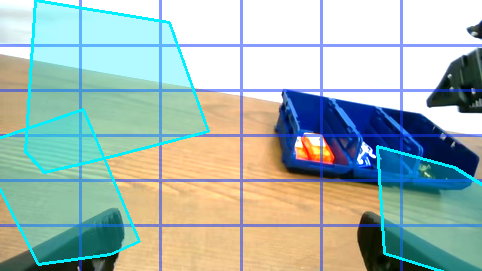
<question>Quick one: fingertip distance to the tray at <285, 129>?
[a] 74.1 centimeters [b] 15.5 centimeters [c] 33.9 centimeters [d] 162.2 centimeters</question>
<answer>[c]</answer>
